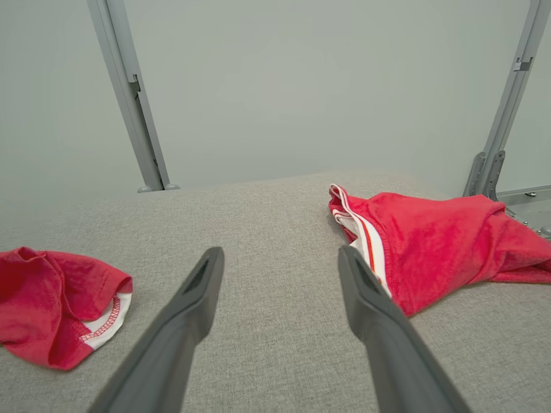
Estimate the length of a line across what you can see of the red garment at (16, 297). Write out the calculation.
True span ≈ 7.1 cm
Endpoints: (8, 350), (24, 247)
Apparent span = √((24 − 8)² + (350 − 247)²) = 104 px
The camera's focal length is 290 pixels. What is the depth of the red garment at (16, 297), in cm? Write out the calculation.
Depth = focal length × true span / apparent span = 290 × 7.1 / 104 = 19.8 cm
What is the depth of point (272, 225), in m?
0.313
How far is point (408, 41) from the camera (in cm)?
65.9
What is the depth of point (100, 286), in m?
0.209
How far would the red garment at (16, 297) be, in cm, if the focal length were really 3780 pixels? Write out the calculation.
Depth = focal length × true span / apparent span = 3780 × 7.1 / 104 = 258.1 cm
